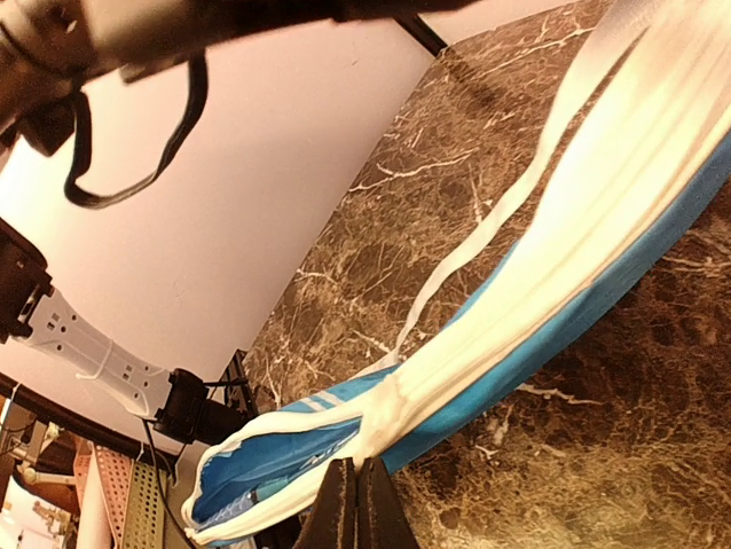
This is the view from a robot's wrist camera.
distance the spot at pixel [248, 211] and the spot at pixel [496, 237]
[cm] Format: JSON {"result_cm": 45.9}
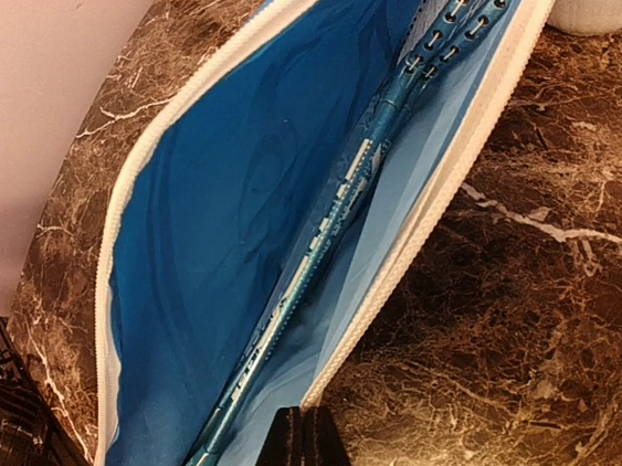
distance the spot at pixel [32, 392] and the spot at pixel [52, 73]
[cm] Format: JSON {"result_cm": 51.7}
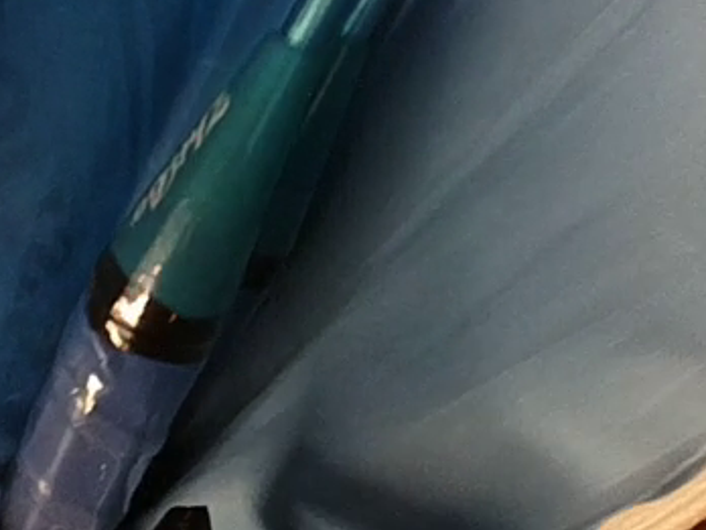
distance the spot at pixel [477, 325] and the spot at pixel [544, 449]
[cm] Format: JSON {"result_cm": 2.6}
